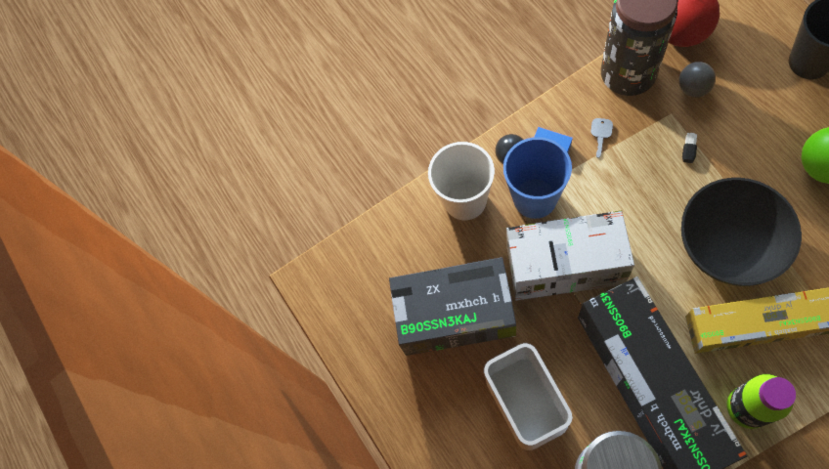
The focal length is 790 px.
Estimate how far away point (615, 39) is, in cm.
89.7
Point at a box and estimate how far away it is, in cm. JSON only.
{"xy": [658, 380], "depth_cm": 79.9}
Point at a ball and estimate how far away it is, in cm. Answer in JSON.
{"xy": [697, 79], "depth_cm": 94.2}
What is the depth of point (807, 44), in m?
0.909
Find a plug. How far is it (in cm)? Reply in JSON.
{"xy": [689, 148], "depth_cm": 93.9}
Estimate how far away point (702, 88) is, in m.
0.945
